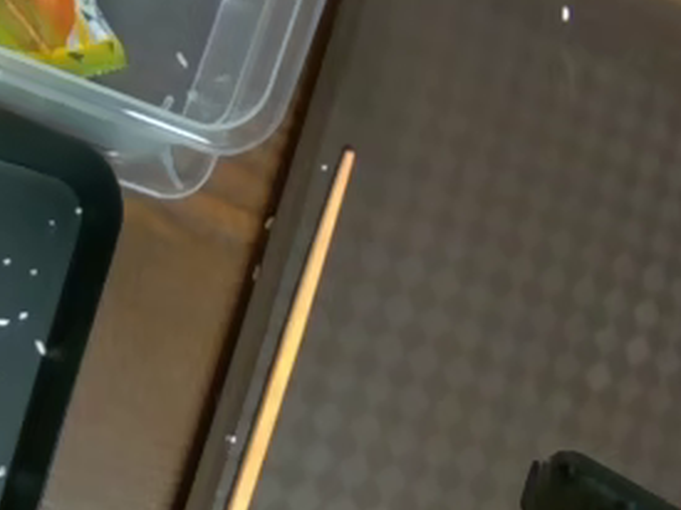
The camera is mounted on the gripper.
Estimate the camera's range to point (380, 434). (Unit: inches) 14.0 in.
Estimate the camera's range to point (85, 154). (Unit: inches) 11.6 in.
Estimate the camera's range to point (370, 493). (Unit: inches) 13.9 in.
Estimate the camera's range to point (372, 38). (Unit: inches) 14.2 in.
